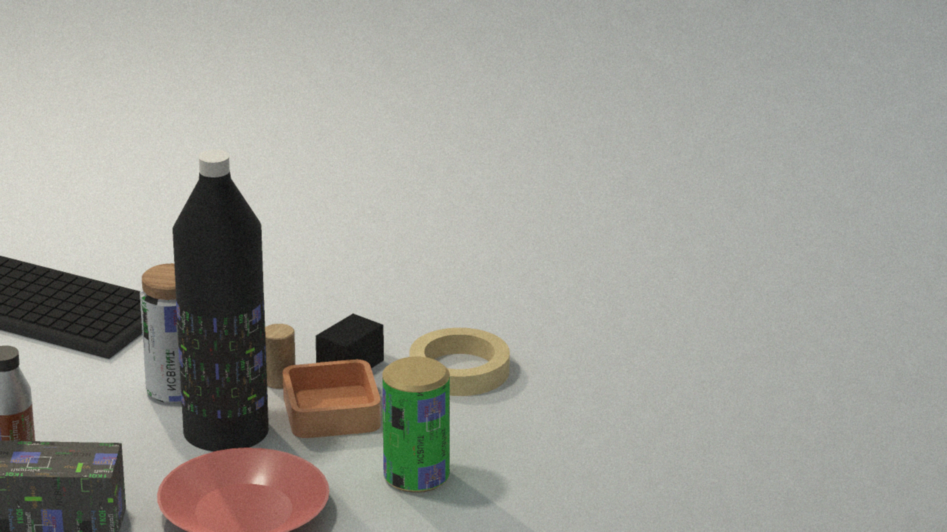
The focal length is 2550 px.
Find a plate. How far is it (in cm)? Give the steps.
Location: (243, 492)
Edges: (158, 489), (328, 489)
Size in the image = 328 - 158 = 170 px
Physical size: about 16.6 cm
Depth = focal length * physical size / size in the image = 2550 * 16.6 / 170 = 249.0 cm
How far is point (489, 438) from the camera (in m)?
2.619
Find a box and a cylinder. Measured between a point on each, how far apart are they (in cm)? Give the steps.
Box: pixel (351, 341), depth: about 270.5 cm
Cylinder: pixel (279, 352), depth: about 268.5 cm
Difference in the image plane: about 7.6 cm
Depth difference = 270.5 - 268.5 = 2.0 cm
Distance = sqrt(difference in the image plane^2 + depth difference^2) = sqrt(7.6^2 + 2.0^2) = 7.9 cm
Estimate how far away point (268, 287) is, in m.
2.911
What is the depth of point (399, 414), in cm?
248.5
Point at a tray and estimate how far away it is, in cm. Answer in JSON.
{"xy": [331, 398], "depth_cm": 268.3}
